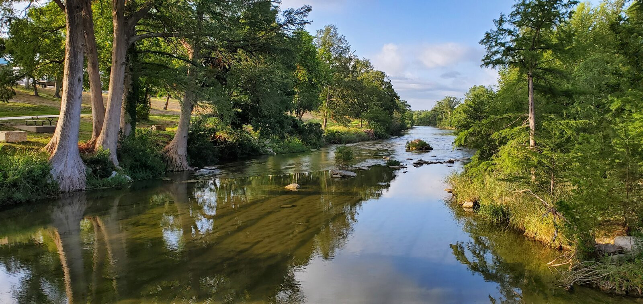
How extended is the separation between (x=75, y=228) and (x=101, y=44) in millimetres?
17158

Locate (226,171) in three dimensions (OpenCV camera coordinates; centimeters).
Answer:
(-607, 127, 2167)

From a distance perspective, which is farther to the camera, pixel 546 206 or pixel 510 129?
pixel 510 129

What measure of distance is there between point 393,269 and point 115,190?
13700 millimetres

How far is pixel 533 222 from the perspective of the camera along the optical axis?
30.7 ft

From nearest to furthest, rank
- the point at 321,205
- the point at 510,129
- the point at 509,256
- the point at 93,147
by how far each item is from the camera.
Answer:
the point at 509,256, the point at 510,129, the point at 321,205, the point at 93,147

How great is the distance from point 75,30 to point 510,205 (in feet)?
60.2

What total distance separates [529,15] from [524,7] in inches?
13.3

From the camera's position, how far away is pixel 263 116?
22.8 m

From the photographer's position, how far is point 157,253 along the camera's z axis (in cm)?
807

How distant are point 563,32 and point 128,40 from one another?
18.5 m

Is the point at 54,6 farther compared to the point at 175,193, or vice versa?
the point at 54,6

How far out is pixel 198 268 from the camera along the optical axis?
7.22 m

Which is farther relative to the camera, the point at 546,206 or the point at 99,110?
the point at 99,110

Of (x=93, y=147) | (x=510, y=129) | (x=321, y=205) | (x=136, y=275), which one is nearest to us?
(x=136, y=275)

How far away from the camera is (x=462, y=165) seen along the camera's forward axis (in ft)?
78.1

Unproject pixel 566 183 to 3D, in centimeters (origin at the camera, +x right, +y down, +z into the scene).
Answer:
(706, 90, 978)

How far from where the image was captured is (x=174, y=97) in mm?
18578

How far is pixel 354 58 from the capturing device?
67250 millimetres

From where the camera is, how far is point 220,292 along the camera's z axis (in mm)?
6199

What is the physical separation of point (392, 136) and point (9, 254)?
58914mm

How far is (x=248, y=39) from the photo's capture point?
18.7 meters

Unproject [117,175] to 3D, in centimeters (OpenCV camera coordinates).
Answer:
(-1001, 115, 1662)
